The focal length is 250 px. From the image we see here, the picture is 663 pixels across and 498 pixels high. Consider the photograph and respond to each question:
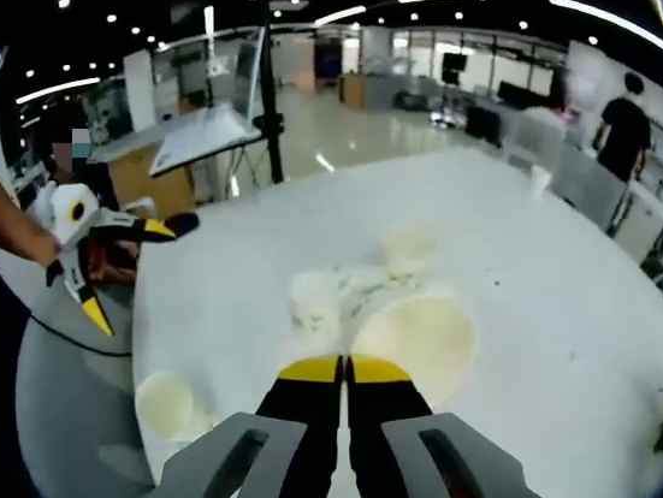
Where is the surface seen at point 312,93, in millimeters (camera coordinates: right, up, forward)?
(-483, 3632, 5157)

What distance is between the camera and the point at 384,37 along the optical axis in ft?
13.85

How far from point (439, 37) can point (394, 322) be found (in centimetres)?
604.8

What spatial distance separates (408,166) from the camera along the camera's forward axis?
719 mm

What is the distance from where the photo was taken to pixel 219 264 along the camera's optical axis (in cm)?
42.6

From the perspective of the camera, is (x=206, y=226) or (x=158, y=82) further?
(x=158, y=82)

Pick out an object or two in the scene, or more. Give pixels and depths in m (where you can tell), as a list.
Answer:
- paper cup (415,337)
- table (570,310)
- lone cup (169,404): 0.176 m

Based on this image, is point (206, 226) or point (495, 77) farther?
point (495, 77)

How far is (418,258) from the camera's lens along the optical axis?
317mm

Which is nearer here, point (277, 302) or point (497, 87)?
point (277, 302)

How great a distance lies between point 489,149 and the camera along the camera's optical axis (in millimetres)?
3306

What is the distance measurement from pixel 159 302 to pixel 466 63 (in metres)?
4.82

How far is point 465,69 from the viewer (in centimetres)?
305.1

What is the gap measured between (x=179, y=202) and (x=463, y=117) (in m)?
4.95

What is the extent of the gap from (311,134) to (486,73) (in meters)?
3.77

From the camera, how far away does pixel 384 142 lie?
127.75 inches

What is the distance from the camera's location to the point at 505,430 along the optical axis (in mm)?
198

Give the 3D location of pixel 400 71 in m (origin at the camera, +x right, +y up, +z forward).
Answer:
(1.423, 3.763, 4.314)
